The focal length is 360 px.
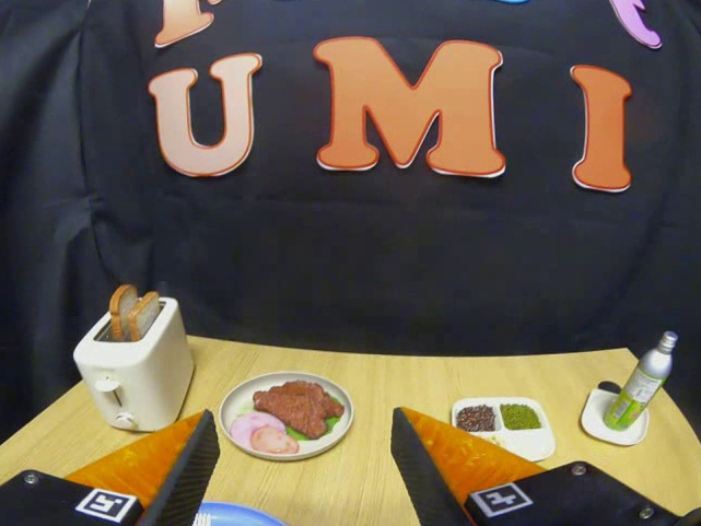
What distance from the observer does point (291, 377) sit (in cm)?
56.7

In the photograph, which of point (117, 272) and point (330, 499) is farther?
point (117, 272)

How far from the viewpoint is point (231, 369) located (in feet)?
2.028

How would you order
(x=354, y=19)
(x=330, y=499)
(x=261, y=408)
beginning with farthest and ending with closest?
(x=354, y=19)
(x=261, y=408)
(x=330, y=499)

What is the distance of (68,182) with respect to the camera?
0.686 metres

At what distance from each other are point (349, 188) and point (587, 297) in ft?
1.915

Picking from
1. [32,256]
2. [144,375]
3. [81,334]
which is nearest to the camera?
[144,375]

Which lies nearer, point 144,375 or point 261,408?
point 144,375

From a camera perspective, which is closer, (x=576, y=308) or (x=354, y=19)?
(x=354, y=19)

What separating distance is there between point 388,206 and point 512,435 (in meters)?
0.506

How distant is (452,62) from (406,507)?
2.617 ft

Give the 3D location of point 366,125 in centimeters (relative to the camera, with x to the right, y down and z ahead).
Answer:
(3.7, -29.5, 62.6)

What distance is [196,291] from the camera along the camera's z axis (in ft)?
2.765

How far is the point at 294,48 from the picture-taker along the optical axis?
1.924 ft

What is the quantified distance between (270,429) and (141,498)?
1.420ft

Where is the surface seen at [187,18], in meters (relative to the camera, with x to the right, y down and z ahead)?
(-0.351, -0.666, 0.578)

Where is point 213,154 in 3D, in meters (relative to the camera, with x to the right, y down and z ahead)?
(-0.288, -0.271, 0.699)

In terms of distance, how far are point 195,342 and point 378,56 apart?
765 millimetres

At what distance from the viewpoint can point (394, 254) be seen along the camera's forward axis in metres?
0.710

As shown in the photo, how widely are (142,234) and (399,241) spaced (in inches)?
25.20

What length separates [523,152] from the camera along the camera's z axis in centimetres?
59.0

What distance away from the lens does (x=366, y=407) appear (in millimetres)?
530

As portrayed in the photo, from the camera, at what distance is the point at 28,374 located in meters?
0.626
